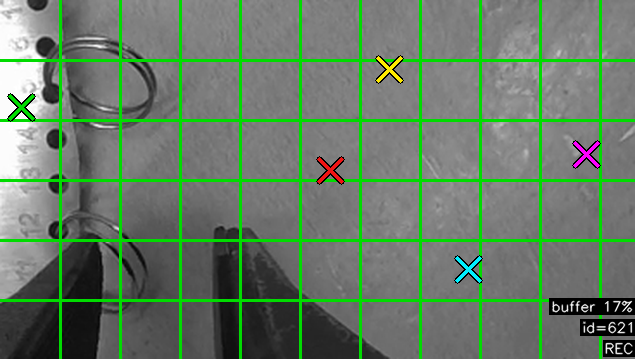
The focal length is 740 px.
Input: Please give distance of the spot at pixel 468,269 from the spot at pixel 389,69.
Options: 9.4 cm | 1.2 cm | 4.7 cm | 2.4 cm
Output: 4.7 cm
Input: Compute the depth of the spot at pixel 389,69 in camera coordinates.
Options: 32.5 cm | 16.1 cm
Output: 16.1 cm
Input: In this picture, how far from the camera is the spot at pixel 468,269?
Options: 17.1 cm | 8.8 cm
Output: 17.1 cm
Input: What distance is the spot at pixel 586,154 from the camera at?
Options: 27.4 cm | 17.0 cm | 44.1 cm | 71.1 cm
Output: 17.0 cm
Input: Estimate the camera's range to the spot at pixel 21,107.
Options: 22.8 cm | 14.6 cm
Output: 14.6 cm
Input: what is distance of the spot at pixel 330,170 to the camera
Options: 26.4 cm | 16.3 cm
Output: 16.3 cm
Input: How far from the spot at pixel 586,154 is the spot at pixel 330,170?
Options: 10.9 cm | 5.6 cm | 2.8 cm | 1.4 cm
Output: 5.6 cm
